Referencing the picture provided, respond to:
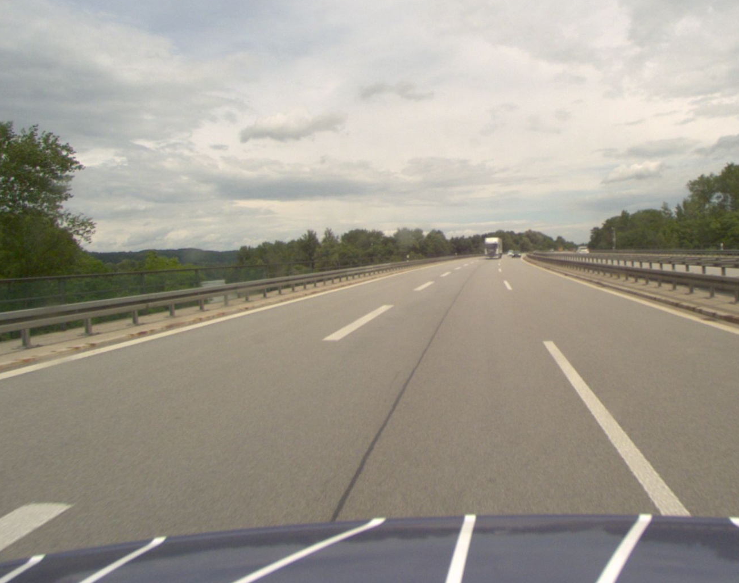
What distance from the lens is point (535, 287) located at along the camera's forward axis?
20692 millimetres

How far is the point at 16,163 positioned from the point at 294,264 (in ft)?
137

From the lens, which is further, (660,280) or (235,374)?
(660,280)

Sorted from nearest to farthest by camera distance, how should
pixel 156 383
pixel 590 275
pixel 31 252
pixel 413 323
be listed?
pixel 156 383
pixel 413 323
pixel 590 275
pixel 31 252

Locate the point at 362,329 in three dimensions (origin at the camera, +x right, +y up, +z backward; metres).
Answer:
(-0.02, -0.80, -11.44)

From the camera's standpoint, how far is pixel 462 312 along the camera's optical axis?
45.0 feet

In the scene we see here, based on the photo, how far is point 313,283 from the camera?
26351mm

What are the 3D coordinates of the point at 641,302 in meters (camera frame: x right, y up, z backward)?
(8.13, -0.35, -14.17)

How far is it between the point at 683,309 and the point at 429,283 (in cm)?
1490

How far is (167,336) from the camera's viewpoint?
1191 cm

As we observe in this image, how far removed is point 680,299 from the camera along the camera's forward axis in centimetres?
1300

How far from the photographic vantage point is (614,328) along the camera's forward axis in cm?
989

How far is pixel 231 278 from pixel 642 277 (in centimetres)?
1386

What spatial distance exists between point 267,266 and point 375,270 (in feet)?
49.4

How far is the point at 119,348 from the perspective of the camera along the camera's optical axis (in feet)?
34.7

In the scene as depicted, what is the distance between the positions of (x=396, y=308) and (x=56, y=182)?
54.2 m

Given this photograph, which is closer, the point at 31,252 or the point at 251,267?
the point at 251,267

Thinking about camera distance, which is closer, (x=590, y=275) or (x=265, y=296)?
(x=265, y=296)

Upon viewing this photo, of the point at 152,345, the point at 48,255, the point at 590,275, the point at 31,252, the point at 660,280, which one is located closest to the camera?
the point at 152,345

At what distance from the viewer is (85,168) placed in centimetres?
5518

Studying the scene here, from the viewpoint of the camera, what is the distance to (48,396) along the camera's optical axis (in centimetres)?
726

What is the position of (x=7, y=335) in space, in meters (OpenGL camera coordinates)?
(-5.24, -0.62, -9.09)

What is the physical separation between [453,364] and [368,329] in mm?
4024
